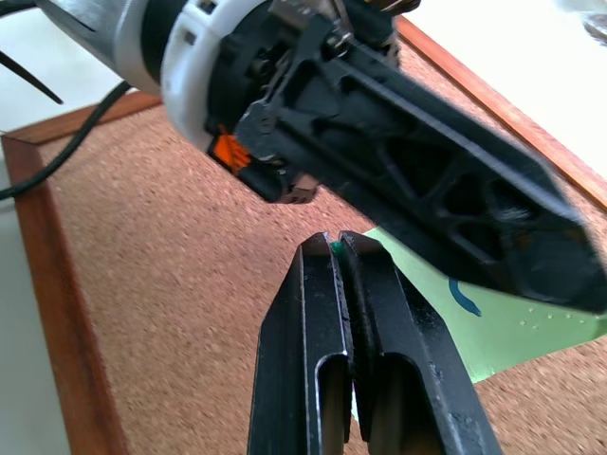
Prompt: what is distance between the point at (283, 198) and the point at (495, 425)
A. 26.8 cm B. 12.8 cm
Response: B

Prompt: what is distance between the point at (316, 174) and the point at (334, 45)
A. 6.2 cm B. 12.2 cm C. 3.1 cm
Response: C

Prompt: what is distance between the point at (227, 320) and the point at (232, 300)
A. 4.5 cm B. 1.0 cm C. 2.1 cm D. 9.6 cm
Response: B

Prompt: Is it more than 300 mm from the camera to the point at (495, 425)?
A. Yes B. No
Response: B

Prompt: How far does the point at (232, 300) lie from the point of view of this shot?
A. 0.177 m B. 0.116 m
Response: A

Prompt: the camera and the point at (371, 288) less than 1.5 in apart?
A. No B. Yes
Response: A

